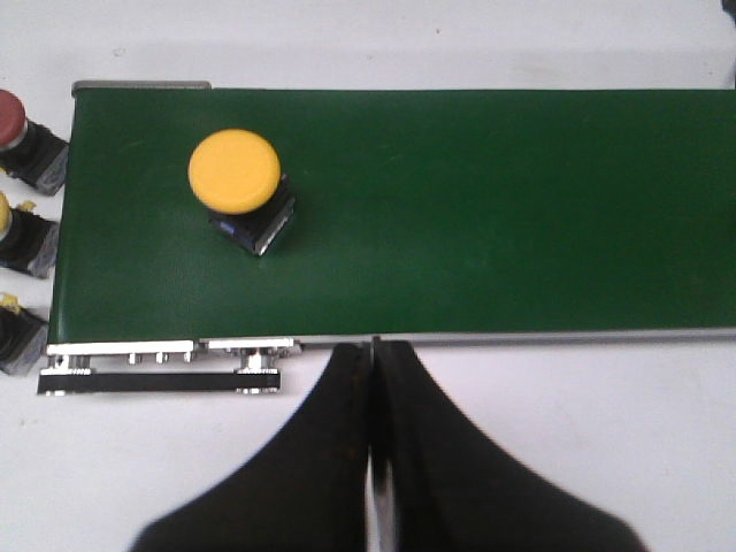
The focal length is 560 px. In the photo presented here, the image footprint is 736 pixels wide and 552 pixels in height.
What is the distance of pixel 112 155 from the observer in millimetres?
316

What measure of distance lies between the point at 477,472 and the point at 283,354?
0.281 m

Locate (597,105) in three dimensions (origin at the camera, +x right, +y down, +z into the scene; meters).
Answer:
(0.137, -0.087, 0.340)

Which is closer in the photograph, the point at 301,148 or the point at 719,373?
the point at 301,148

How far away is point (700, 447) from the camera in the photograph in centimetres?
36.2

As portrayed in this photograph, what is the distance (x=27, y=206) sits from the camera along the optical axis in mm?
340

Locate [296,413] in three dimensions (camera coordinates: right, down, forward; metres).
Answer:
(-0.011, 0.025, 0.088)

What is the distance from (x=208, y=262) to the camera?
304mm

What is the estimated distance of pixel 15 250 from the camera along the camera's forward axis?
331 millimetres

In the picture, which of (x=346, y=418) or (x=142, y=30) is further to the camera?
(x=142, y=30)

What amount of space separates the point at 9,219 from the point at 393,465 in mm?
299

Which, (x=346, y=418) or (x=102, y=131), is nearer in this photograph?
(x=346, y=418)

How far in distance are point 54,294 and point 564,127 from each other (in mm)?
298

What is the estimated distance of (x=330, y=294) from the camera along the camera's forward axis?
0.995 feet

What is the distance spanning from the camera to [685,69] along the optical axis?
0.430 metres

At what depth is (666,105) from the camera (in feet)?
1.123

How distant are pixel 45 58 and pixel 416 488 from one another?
439 mm

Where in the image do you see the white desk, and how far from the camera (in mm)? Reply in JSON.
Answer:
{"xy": [597, 437], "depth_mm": 361}
